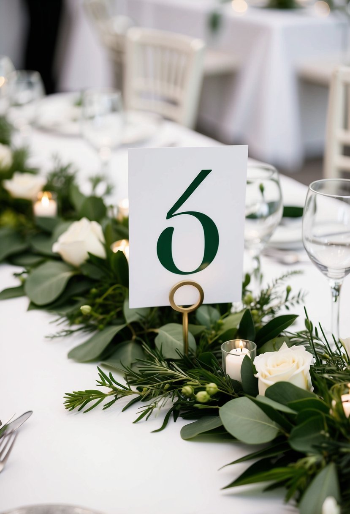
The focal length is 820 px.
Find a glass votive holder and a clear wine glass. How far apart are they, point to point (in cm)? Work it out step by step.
Glass votive holder: at (236, 356), depth: about 87.8 cm
Clear wine glass: at (261, 209), depth: about 108.9 cm
Offset in the image plane: about 17.5 cm
Depth offset = 108.9 - 87.8 = 21.1 cm
Distance = sqrt(offset in the image plane^2 + depth offset^2) = sqrt(17.5^2 + 21.1^2) = 27.4 cm
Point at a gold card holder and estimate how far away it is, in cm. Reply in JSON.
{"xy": [185, 309], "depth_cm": 94.5}
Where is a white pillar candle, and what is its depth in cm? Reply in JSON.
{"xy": [235, 362], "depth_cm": 87.9}
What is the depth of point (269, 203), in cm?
108.6
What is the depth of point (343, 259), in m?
0.959
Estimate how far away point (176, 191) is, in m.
0.925
